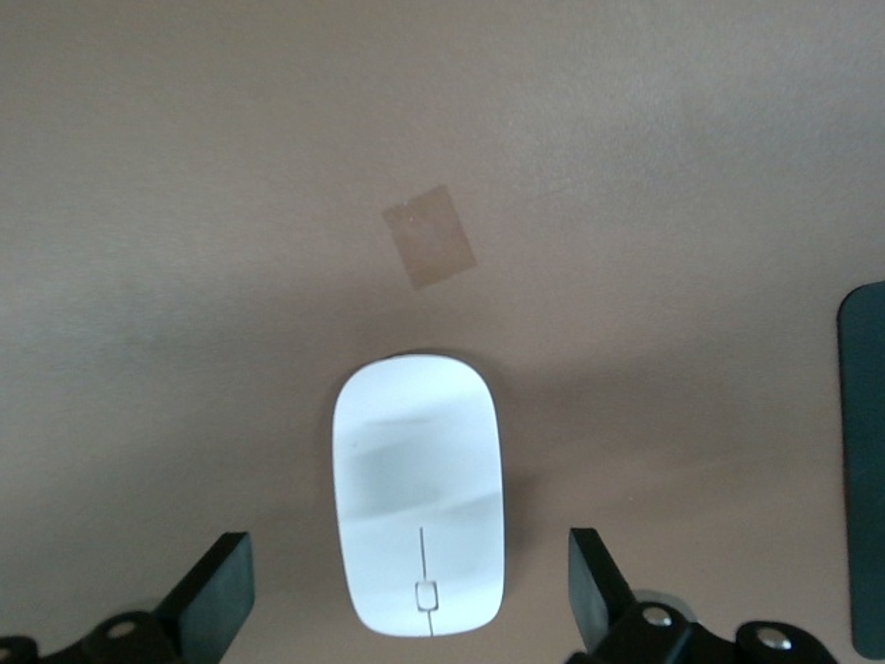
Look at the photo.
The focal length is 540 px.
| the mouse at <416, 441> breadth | 0.059 m |
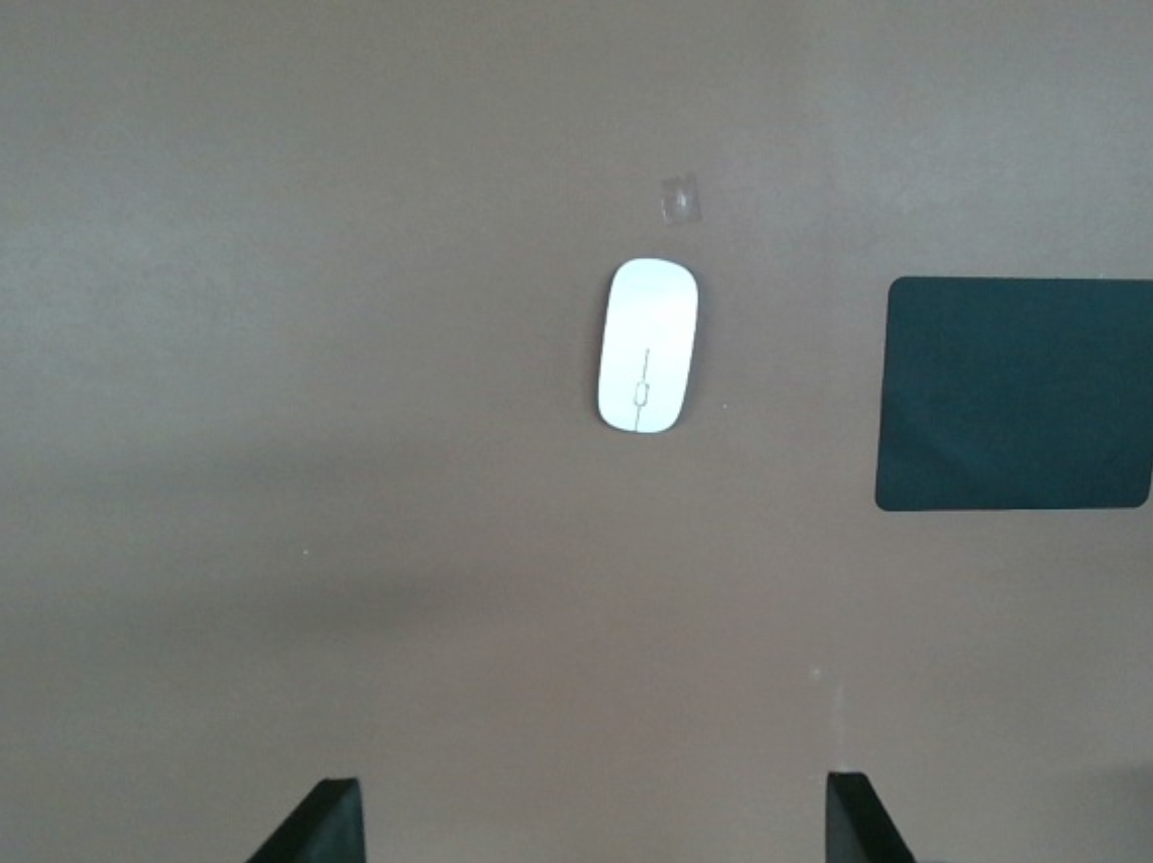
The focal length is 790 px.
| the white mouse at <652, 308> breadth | 0.058 m |
